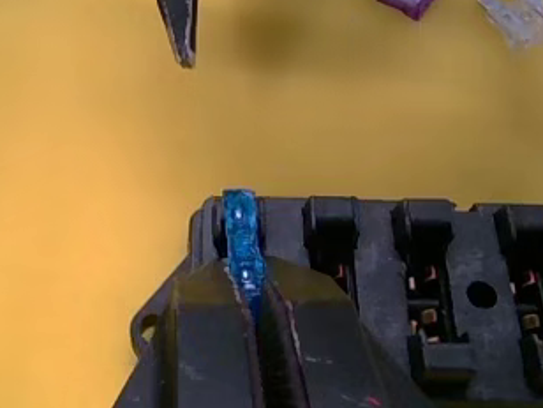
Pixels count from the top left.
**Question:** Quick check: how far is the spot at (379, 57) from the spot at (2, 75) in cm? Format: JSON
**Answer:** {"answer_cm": 9.3}

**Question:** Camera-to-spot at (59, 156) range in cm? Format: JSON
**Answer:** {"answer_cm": 15.0}

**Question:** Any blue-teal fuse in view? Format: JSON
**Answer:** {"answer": true}

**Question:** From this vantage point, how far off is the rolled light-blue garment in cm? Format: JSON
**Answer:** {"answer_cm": null}

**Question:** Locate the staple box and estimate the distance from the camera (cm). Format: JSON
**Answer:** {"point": null, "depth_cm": null}

